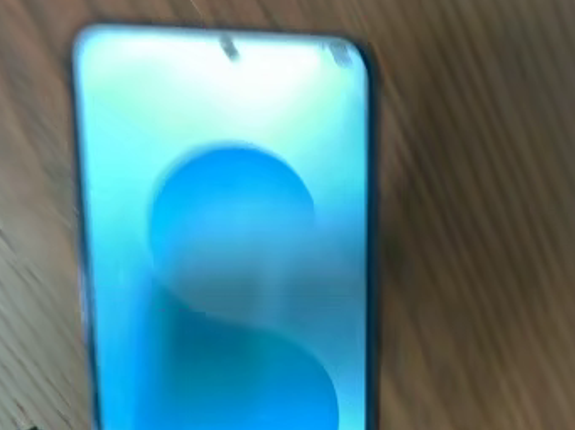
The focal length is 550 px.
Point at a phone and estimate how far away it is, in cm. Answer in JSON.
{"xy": [225, 113], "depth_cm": 13.9}
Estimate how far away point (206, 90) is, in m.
0.137
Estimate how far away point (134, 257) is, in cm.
13.7
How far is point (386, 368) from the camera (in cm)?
16.8
